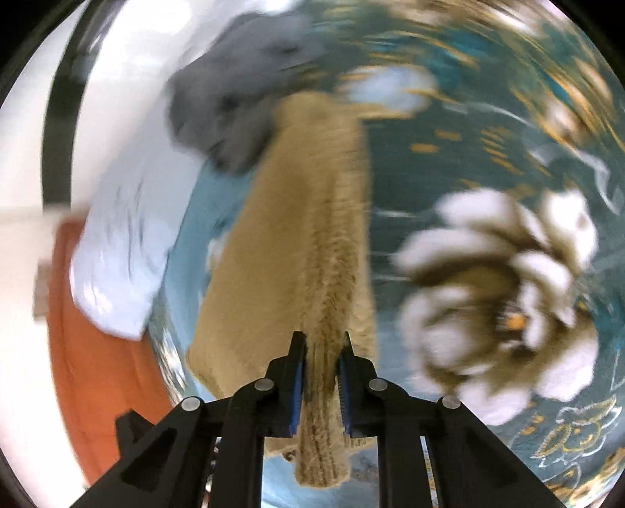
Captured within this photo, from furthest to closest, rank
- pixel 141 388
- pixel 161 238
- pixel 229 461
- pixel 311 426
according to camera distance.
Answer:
pixel 141 388, pixel 161 238, pixel 311 426, pixel 229 461

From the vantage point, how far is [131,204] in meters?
0.48

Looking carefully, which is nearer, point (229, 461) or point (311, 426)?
point (229, 461)

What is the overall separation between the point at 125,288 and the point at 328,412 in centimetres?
74.5

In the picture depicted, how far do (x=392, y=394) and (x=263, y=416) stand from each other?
40 millimetres

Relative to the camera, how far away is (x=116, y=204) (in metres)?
0.51

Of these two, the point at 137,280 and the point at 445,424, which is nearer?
the point at 445,424

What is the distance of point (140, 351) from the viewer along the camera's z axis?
2.434 feet

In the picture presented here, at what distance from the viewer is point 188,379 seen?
1.720 feet

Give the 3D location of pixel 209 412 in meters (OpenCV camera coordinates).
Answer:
(-0.034, 0.046, 0.060)

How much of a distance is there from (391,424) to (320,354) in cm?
4.6

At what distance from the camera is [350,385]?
0.241ft

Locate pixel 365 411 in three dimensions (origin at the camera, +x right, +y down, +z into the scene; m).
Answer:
(0.015, 0.044, 0.063)

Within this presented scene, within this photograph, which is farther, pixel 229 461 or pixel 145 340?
pixel 145 340

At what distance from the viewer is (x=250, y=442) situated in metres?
0.05

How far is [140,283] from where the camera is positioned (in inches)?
21.51

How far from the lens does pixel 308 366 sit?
0.09 meters

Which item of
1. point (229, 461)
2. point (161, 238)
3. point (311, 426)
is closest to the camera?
point (229, 461)

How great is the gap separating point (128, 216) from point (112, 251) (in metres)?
0.12

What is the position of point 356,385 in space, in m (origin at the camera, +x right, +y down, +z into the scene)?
(0.014, 0.040, 0.073)

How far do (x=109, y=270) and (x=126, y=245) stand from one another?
0.13 m

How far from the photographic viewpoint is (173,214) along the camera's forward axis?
428 mm

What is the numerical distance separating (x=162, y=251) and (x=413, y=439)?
59.0 centimetres
